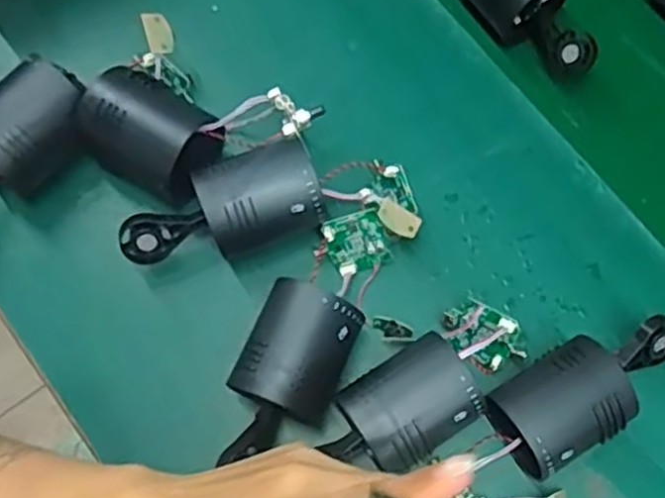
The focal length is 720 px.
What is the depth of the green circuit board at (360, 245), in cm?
42.9
